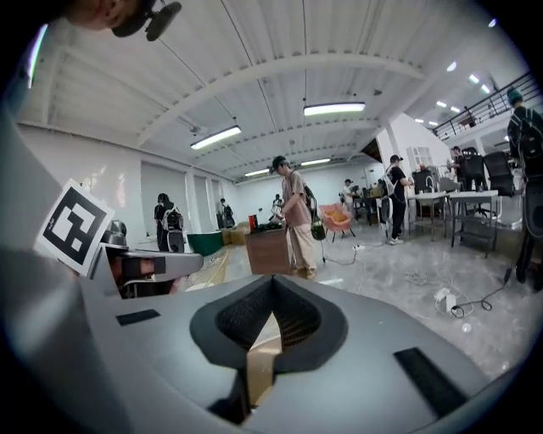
Q1. Who is nearer to the camera, the spot at pixel x=240, y=269 or the spot at pixel x=312, y=182?
A1. the spot at pixel x=240, y=269

Q2. Who is nearer to the camera, the spot at pixel x=229, y=119 or the spot at pixel x=379, y=256?
A2. the spot at pixel x=379, y=256

Q3. Who is nearer to the camera, the spot at pixel x=329, y=149 or the spot at pixel x=357, y=240?
A3. the spot at pixel x=357, y=240

Q4. Find the distance between the spot at pixel x=385, y=234 and the camera. (Unit: m)
A4. ~2.26 m

Q5. Any idea how far the spot at pixel x=312, y=182 is from the spot at pixel x=385, y=234? (Unit: m)
A5. ~3.24 m

